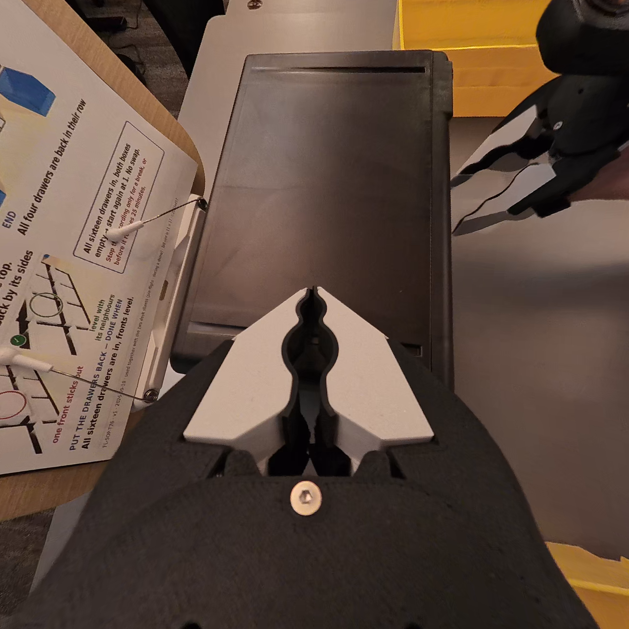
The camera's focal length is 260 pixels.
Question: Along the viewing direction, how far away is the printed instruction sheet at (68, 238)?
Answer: Close to 7.3 inches.

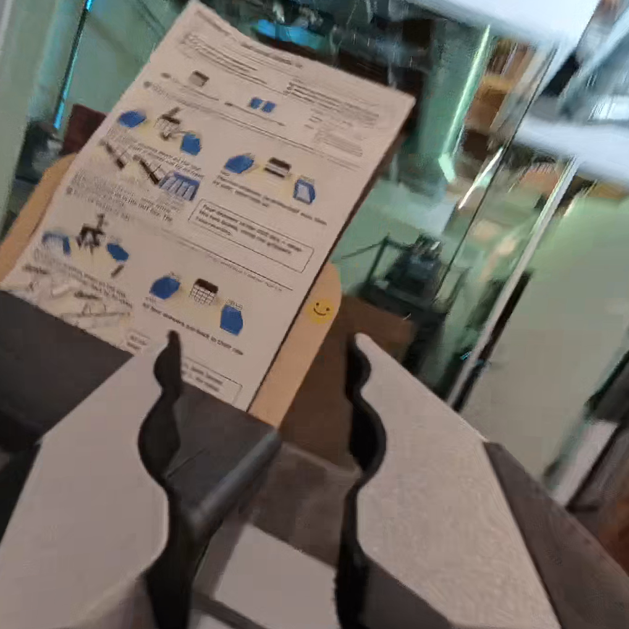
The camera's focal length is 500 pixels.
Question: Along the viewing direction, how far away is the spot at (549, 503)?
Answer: Close to 3.2 inches.

